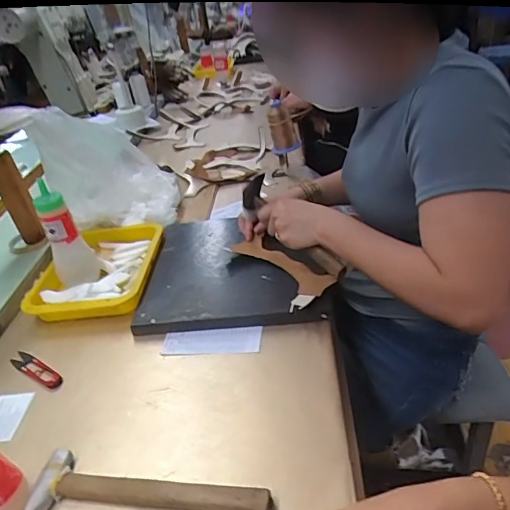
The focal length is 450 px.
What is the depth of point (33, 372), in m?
0.65
